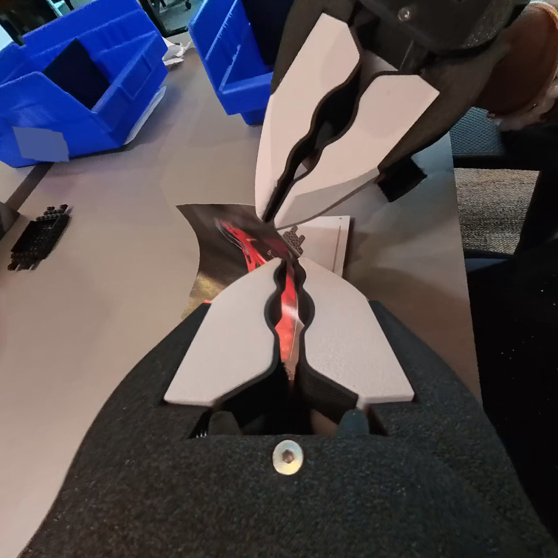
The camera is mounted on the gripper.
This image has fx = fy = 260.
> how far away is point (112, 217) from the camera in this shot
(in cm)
31.8 cm
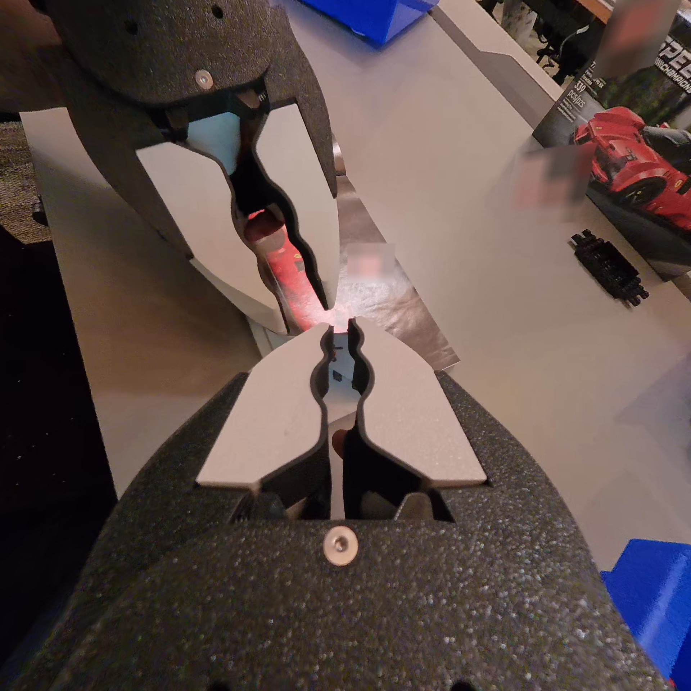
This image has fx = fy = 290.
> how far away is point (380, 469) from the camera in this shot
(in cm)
6.9 cm
